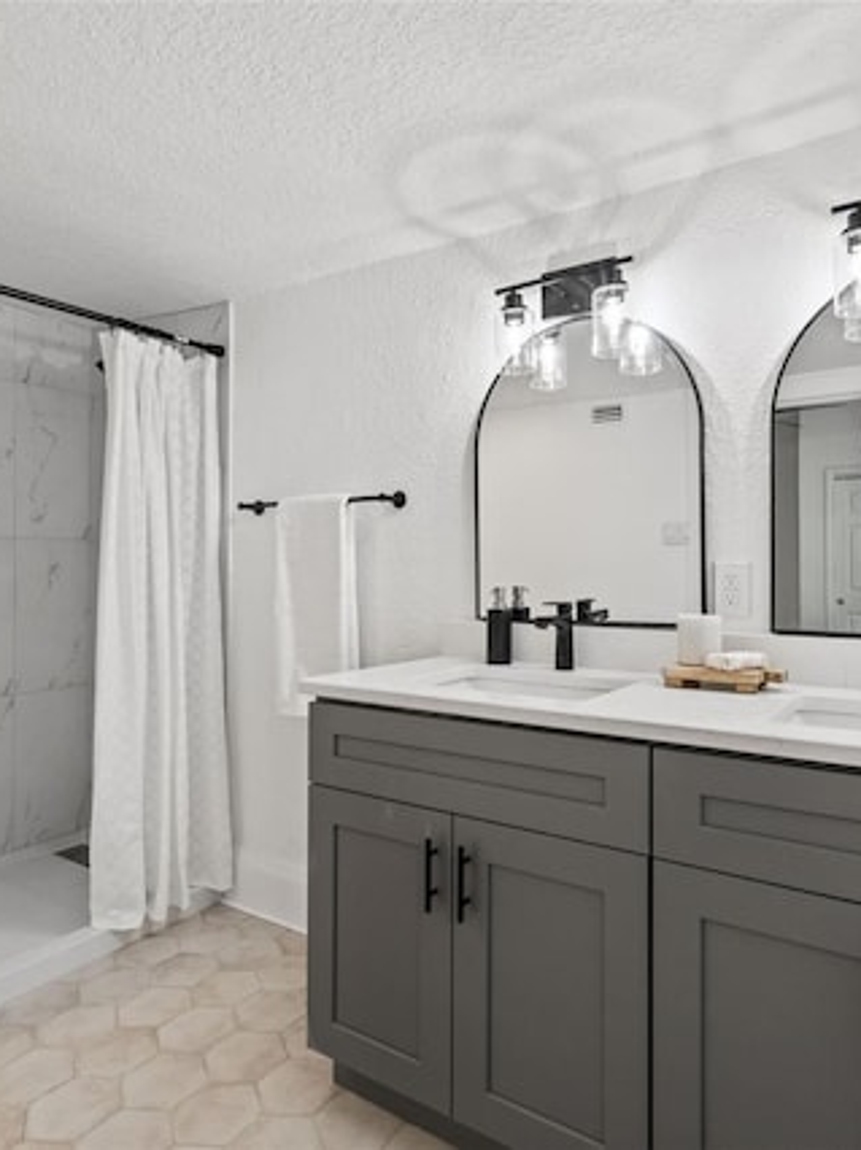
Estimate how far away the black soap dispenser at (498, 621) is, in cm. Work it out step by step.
Edges: (498, 586), (498, 665)
Real size ≈ 22.1 cm
Apparent size = 665 - 586 = 79 px
Focal length ≈ 790 px
Distance from the camera = focal length * real size / apparent size = 790 * 22.1 / 79 = 221.0 cm
